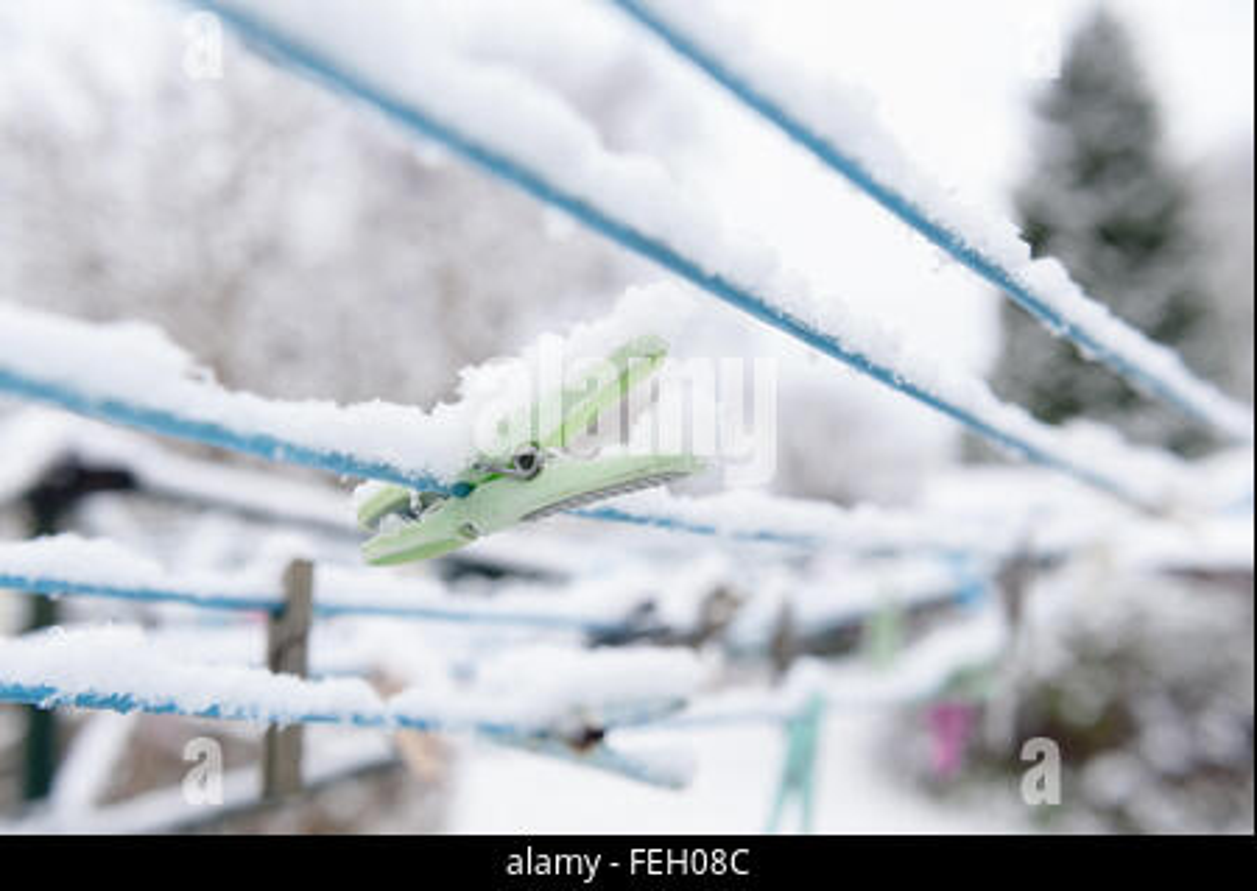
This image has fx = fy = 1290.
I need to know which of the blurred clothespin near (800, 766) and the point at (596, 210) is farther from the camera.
As for the blurred clothespin near (800, 766) and the point at (596, 210), the farther away is the blurred clothespin near (800, 766).
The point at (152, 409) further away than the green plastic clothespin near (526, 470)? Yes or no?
no
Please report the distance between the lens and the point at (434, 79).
The scene depth at the point at (434, 79) is 23.0 cm.
